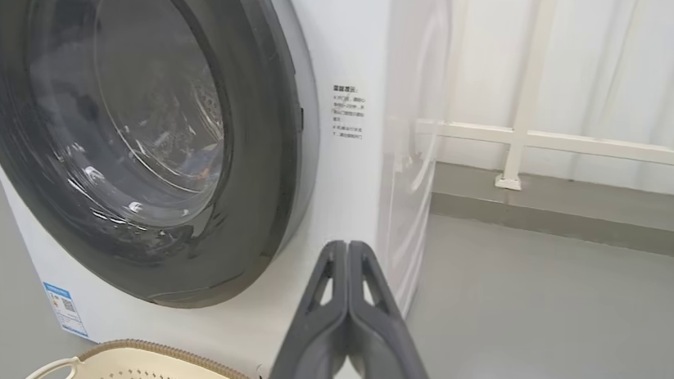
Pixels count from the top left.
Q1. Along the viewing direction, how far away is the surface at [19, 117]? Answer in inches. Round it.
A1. About 19 inches.

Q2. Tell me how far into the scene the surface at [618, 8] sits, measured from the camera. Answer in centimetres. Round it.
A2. About 94 centimetres.

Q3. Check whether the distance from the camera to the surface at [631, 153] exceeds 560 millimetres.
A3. Yep.

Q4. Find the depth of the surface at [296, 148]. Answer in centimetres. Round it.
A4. About 33 centimetres.

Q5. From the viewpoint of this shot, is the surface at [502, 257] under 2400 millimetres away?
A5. Yep.

